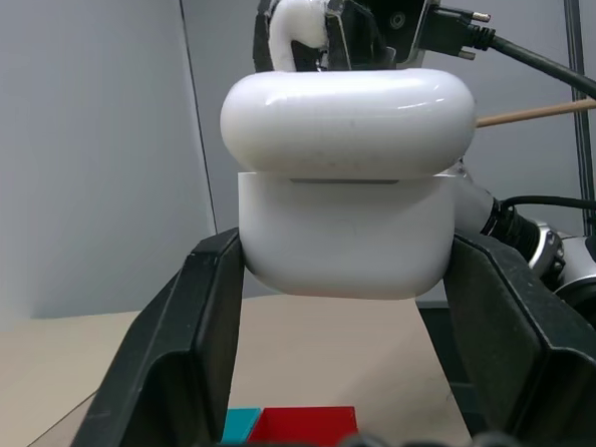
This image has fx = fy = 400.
Give an estimate of the distance between the point at (314,109) and the case at (347,180). (in inches) Just the number.
0.7

What's the distance to the case at (347,180) from the camera position (inches)? Just the number.
3.2

Looking at this photo, what's the depth of the point at (404,236) (inches)? Just the number.
3.3

How long would a straight line from the point at (474,267) to the point at (358,185) be (inches)? Just the number.
1.1

What's the z-distance of the point at (434,244) from the camera (inches)? Just the number.
3.3

depth from camera for the point at (358,185)
(in inches) Just the number.
3.3

I want to know how far the point at (474,267) is from the camera. (in inches) Just the number.
3.1

